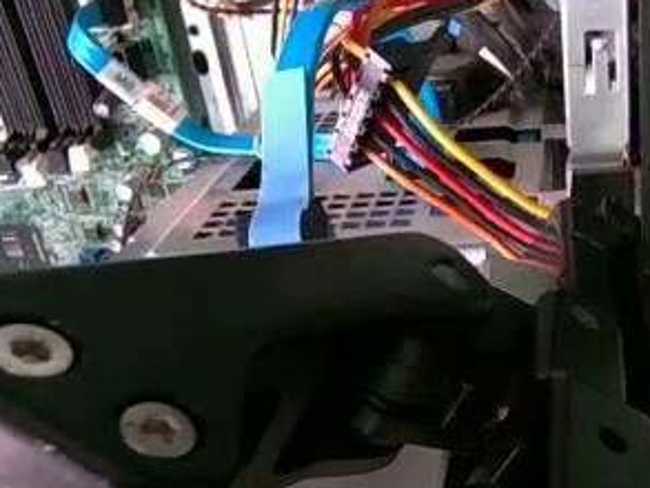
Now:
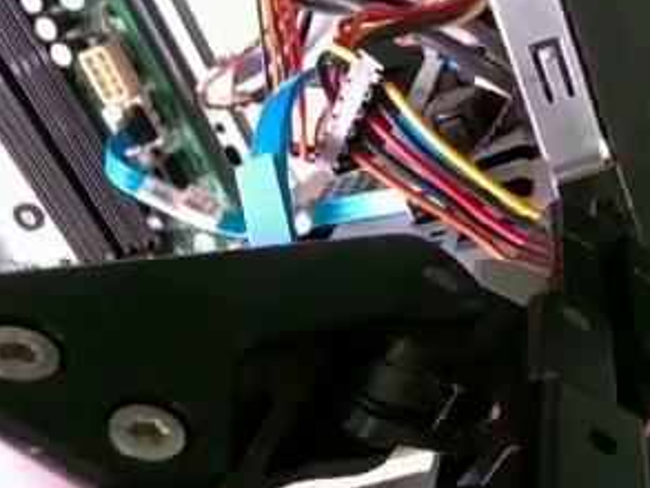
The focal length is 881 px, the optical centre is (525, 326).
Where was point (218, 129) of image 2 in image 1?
[191, 30]
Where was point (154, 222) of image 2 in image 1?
[99, 108]
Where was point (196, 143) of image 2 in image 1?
[165, 38]
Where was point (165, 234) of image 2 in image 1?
[108, 123]
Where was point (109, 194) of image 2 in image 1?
[59, 67]
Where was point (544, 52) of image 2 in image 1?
[598, 42]
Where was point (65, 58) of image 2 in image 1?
out of view
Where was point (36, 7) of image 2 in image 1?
out of view
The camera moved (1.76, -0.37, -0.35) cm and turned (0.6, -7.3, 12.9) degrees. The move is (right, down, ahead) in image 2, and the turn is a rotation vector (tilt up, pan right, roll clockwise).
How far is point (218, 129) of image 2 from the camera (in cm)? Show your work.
Match in image 1: (191, 30)
Lens distortion: small
Without the rotation = (191, 30) rotated by (-0.6, 7.3, -12.9) degrees = (261, 118)
Parallax in x = 261 - 218 = 43 px
Pixels from centre = 261 - 525 = -264 px
Depth = (focal length * move right - pixels from centre * move ahead) / parallax = (881 * 1.76 - (-264) * (-0.35)) / 43 = (1550.56 - 92.4) / 43 = 1458.16 / 43 = 33.9 cm
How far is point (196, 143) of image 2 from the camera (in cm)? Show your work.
Match in image 1: (165, 38)
Lens distortion: small
Without the rotation = (165, 38) rotated by (-0.6, 7.3, -12.9) degrees = (240, 132)
Parallax in x = 240 - 196 = 44 px
Pixels from centre = 240 - 525 = -285 px
Depth = (focal length * move right - pixels from centre * move ahead) / parallax = (881 * 1.76 - (-285) * (-0.35)) / 44 = (1550.56 - 99.75) / 44 = 1450.81 / 44 = 33.0 cm
